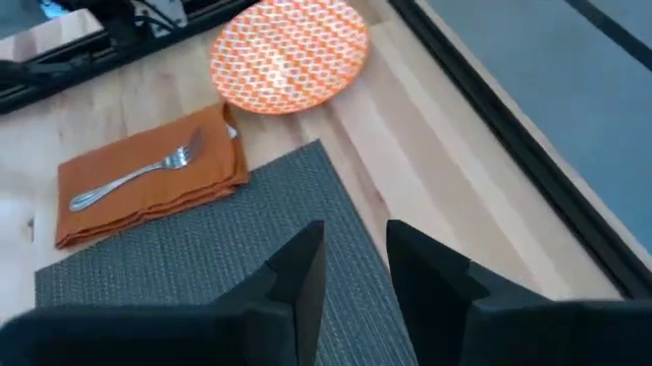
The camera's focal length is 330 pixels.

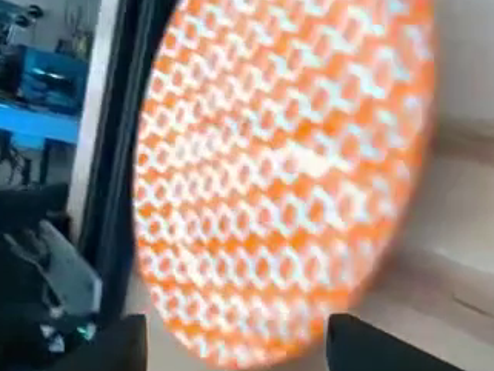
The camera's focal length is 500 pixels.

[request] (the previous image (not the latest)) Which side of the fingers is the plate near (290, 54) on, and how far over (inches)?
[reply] Left: 2.3 inches
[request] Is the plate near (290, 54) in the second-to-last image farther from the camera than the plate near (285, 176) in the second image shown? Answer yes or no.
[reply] Yes
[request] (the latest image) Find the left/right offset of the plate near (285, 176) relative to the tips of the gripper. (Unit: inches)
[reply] Right: 1.1 inches
